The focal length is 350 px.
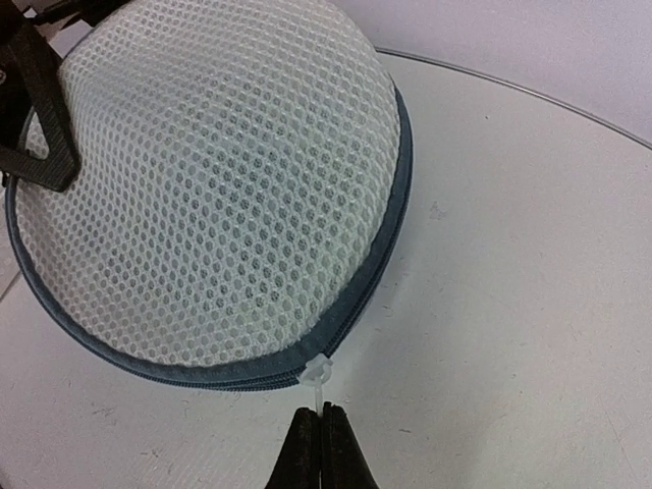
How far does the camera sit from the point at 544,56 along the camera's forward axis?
379 millimetres

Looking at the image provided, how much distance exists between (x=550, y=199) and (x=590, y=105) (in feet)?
0.863

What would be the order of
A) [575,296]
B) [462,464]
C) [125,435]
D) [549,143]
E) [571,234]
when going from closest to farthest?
[462,464], [125,435], [575,296], [571,234], [549,143]

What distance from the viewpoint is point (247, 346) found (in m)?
0.112

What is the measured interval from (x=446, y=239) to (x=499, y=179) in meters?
0.099

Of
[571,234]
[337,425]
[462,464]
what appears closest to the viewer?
[337,425]

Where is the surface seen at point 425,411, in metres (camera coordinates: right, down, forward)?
(0.068, 0.106, 0.200)

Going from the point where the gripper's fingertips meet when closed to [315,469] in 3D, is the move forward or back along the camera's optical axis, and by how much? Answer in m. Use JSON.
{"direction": "back", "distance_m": 0.026}

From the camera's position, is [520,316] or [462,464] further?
[520,316]

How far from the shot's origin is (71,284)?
106 mm

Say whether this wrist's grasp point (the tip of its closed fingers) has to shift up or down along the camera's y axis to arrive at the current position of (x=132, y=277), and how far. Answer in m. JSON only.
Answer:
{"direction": "up", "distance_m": 0.040}

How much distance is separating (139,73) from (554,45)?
0.514m

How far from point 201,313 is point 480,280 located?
8.42 inches

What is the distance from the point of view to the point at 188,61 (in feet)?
0.390

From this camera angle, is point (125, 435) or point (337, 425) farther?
point (125, 435)

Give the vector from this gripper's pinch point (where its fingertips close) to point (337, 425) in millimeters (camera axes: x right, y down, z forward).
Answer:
(4, -6, -14)

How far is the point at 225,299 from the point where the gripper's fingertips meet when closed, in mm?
49

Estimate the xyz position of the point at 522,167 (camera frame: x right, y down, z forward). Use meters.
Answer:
(0.209, -0.080, 0.313)

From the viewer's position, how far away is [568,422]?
177mm

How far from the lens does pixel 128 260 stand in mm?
111

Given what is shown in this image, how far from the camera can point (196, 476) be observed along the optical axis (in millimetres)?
186

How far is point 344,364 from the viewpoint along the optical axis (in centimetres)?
22.4

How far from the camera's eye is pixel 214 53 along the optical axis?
0.392 ft

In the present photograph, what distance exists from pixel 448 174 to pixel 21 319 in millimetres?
453

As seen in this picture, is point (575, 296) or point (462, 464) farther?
point (575, 296)

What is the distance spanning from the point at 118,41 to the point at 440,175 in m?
0.283

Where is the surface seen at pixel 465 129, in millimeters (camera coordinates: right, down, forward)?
(161, -128, 351)
